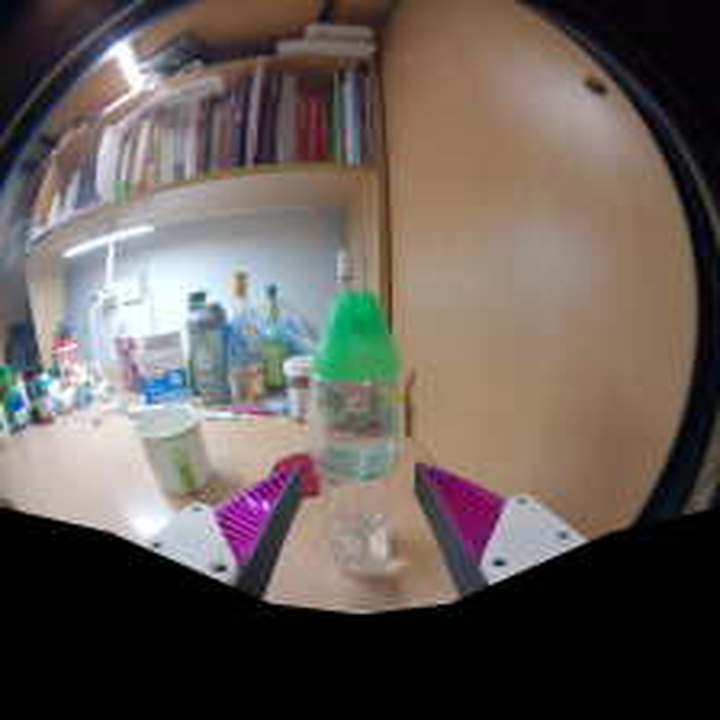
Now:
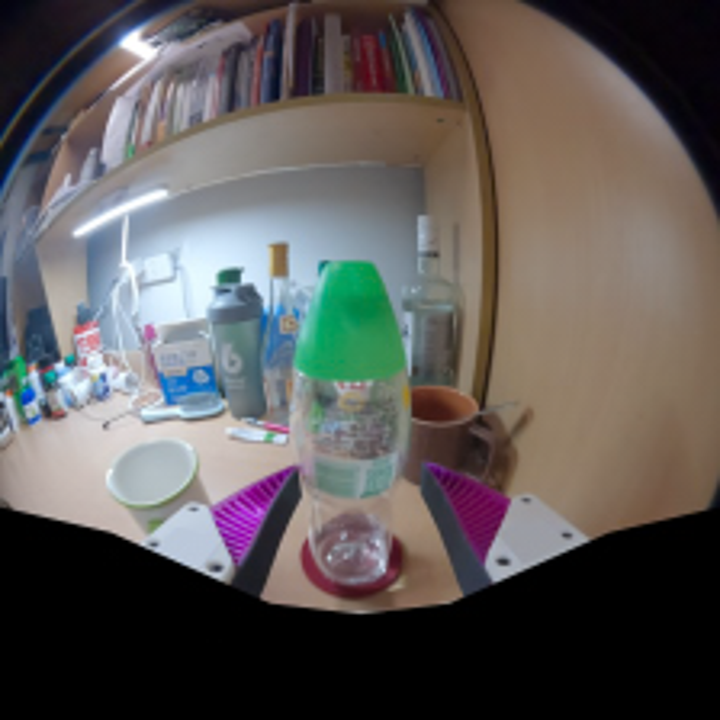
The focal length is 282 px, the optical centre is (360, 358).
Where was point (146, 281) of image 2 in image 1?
[118, 301]
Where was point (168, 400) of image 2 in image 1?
[148, 399]
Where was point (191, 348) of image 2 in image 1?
[168, 355]
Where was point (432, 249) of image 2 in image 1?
[348, 274]
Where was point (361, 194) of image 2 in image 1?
[298, 230]
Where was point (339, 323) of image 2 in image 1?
moved
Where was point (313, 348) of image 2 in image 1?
moved
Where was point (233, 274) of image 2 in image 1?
[200, 295]
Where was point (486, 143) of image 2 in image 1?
[387, 195]
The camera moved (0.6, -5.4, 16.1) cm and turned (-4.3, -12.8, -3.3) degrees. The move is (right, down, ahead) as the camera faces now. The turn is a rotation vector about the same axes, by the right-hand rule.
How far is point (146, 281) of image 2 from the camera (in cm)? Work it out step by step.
Same point in image 1: (118, 301)
Lens distortion: too large to triangulate
Estimated depth ≈ 61.7 cm
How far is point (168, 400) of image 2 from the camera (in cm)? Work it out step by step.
Same point in image 1: (148, 399)
Lens distortion: too large to triangulate
Estimated depth ≈ 46.1 cm
